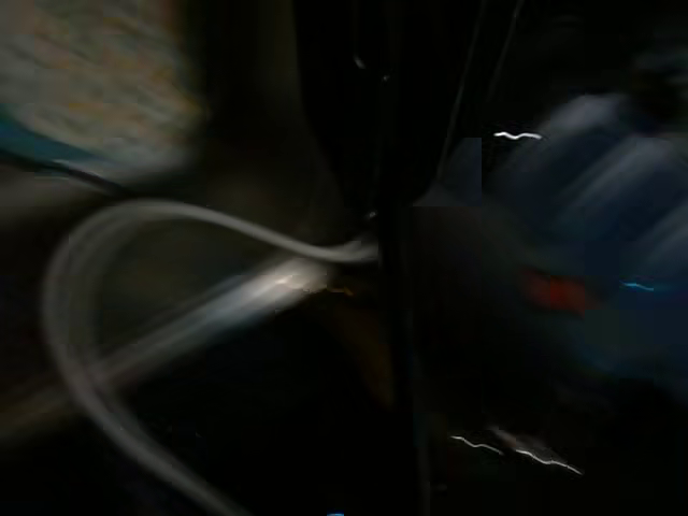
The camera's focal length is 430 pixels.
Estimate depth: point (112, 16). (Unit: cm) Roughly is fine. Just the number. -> 32
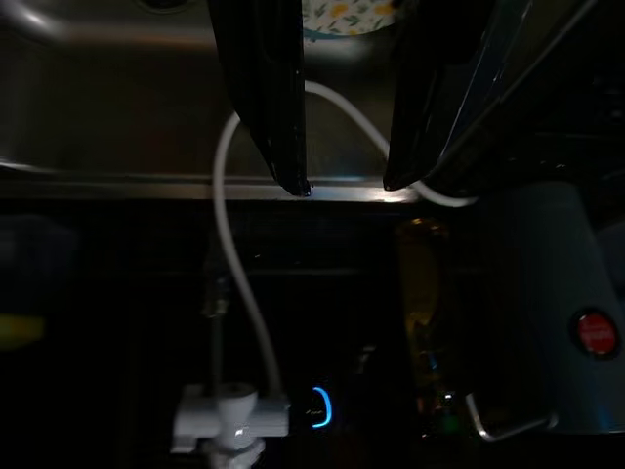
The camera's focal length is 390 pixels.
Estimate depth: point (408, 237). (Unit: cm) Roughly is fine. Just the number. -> 51
